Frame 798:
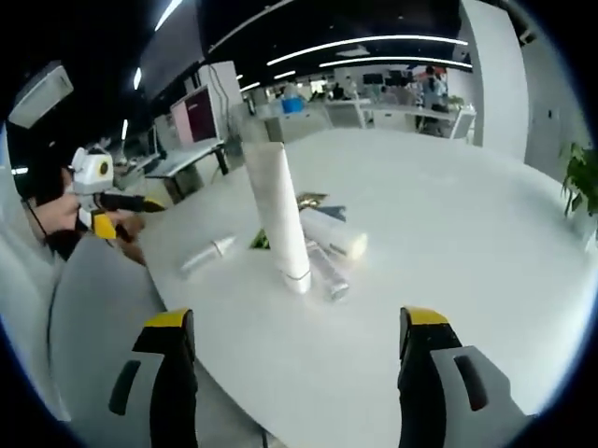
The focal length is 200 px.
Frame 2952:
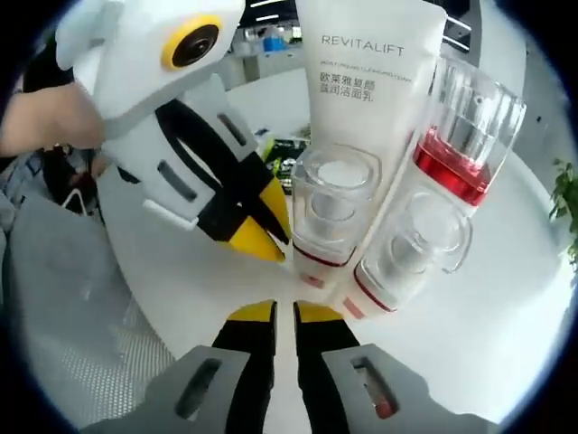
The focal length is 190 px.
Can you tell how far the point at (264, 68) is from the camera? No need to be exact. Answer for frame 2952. 213 cm
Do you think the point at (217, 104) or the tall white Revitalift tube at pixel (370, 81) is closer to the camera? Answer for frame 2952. The tall white Revitalift tube at pixel (370, 81)
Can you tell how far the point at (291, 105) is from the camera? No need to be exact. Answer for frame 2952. 40 cm
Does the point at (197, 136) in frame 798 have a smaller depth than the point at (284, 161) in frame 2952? No
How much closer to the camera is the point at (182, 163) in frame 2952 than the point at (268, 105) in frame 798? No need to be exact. 296 cm
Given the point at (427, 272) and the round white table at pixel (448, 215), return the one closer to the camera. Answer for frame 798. The point at (427, 272)
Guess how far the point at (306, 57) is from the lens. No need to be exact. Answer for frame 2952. 6 cm
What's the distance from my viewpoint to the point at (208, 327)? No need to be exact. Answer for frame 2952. 14 cm
